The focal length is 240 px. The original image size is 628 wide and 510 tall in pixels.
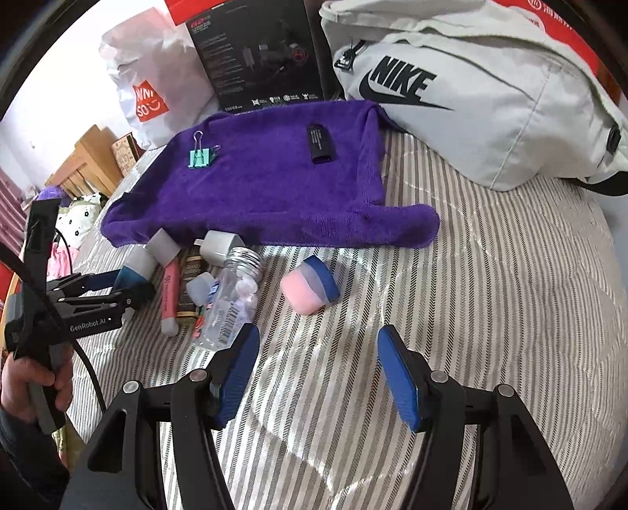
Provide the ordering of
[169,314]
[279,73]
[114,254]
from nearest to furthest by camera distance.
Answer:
[169,314]
[114,254]
[279,73]

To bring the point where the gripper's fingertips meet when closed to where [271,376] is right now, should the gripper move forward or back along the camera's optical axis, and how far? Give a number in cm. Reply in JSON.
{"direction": "forward", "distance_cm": 2.5}

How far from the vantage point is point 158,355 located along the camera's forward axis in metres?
0.173

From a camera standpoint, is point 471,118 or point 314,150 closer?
point 471,118

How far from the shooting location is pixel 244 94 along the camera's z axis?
343 millimetres

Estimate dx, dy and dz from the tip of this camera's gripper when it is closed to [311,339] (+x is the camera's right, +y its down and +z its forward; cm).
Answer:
(-0.7, 1.4, 3.5)

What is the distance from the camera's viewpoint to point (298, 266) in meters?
0.177

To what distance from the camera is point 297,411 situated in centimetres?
13.9

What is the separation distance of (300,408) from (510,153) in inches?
10.67

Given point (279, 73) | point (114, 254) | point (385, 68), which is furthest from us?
point (279, 73)

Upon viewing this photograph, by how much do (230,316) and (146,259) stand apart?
13.8 cm

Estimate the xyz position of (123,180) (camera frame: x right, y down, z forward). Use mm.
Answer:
(-435, -191, 379)

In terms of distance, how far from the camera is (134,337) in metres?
0.186

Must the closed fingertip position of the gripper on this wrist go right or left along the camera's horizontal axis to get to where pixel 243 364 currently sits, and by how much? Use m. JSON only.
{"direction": "left", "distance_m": 0.032}

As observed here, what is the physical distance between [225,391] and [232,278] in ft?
0.347

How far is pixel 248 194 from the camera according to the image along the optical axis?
0.794ft

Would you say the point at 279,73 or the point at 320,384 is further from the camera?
the point at 279,73

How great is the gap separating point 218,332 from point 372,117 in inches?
10.28

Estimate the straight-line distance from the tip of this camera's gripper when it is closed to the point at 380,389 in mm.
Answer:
59

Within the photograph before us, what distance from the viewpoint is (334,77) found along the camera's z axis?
1.037 feet

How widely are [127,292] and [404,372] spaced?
0.724 ft

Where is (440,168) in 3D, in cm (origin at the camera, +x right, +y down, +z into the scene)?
(13.3, -10.7, 22.4)

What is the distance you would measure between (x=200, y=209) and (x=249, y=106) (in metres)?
0.265

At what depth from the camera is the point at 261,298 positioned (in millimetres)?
186

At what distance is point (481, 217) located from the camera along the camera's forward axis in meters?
0.186

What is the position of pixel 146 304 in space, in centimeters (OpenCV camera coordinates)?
(-18.2, 4.0, 20.5)

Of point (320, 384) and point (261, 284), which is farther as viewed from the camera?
point (261, 284)
